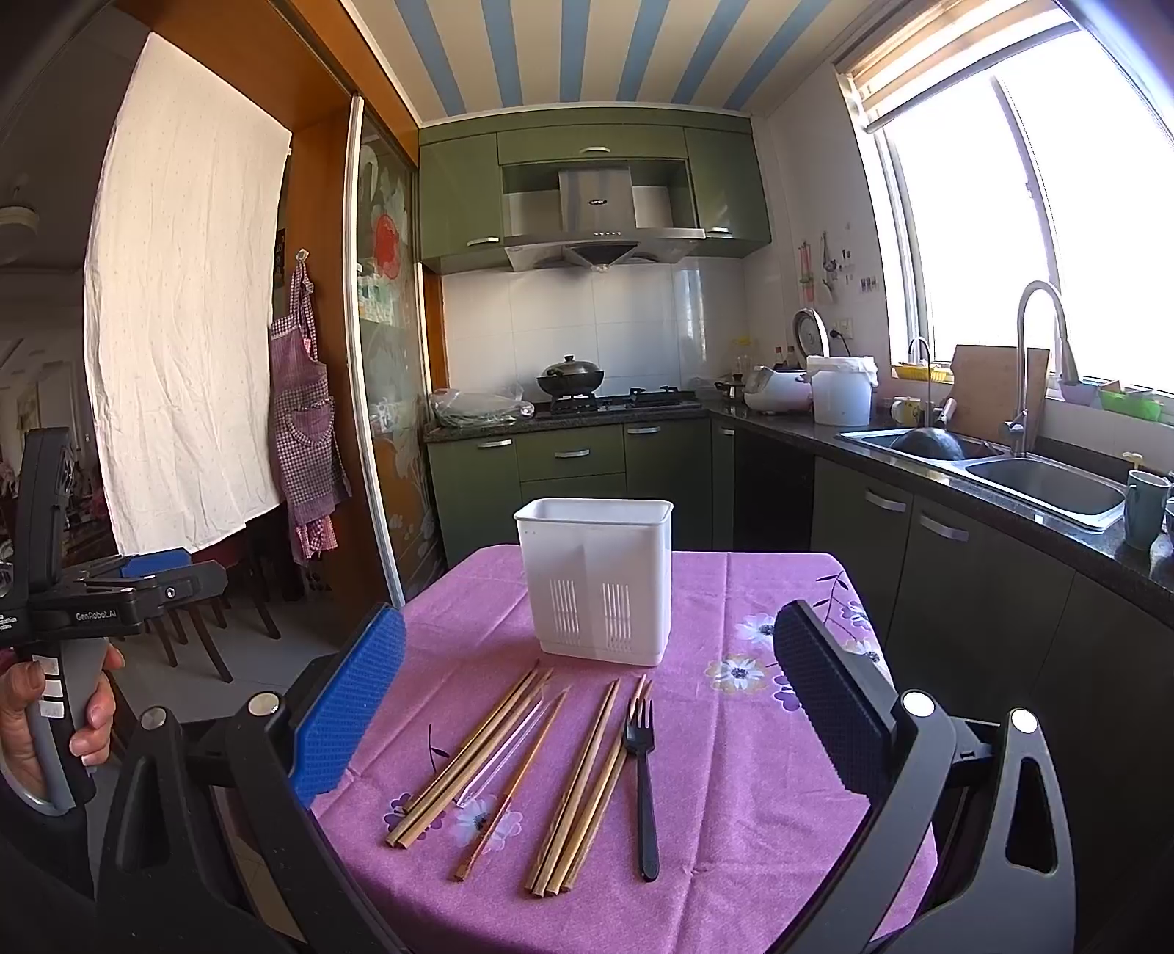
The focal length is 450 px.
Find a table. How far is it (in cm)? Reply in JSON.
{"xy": [734, 587], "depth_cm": 56.5}
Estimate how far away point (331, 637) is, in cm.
173.6
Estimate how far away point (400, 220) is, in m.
1.677
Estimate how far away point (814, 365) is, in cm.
128.5
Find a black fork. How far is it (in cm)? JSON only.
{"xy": [642, 778], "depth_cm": 28.6}
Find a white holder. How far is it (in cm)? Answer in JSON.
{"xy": [596, 579], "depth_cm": 41.3}
